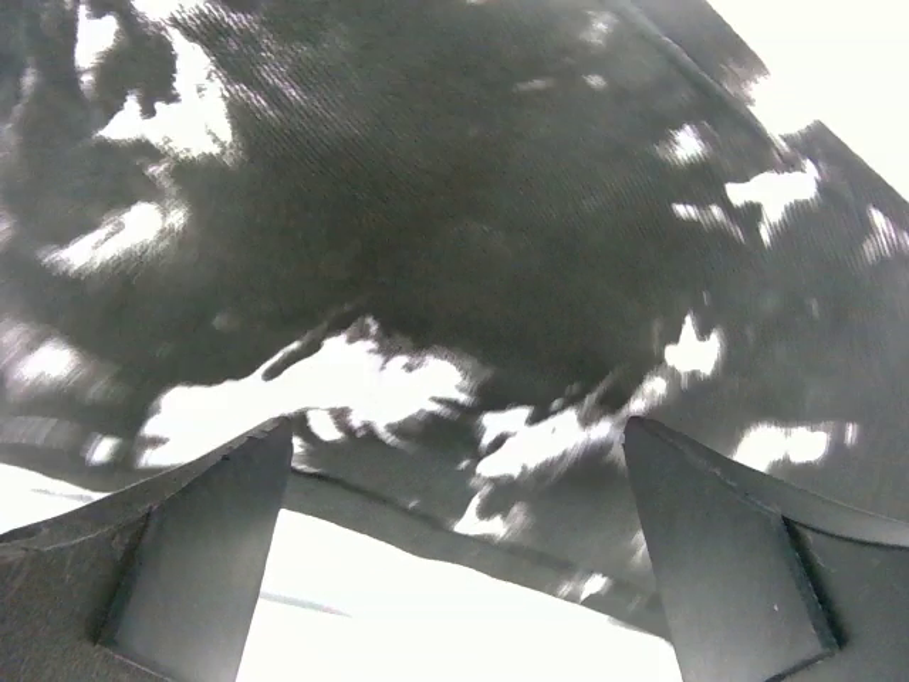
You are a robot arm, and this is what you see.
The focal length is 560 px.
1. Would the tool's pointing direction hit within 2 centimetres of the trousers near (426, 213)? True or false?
False.
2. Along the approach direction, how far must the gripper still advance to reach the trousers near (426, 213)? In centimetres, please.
2.7
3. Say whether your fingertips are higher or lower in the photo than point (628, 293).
Lower.
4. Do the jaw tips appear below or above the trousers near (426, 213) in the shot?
Below.
